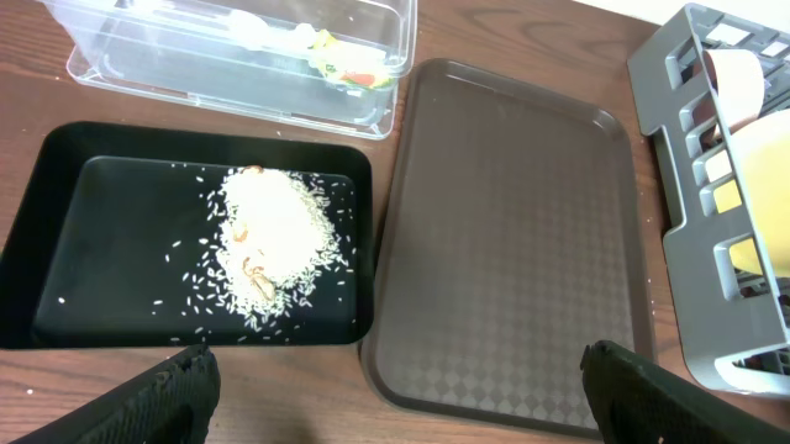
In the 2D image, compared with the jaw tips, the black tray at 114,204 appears higher.
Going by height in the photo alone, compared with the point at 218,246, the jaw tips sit lower.
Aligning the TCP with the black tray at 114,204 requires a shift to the left.
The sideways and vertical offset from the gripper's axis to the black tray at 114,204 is 25.0 cm to the left and 6.7 cm down.
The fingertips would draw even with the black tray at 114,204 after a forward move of 25.0 cm.
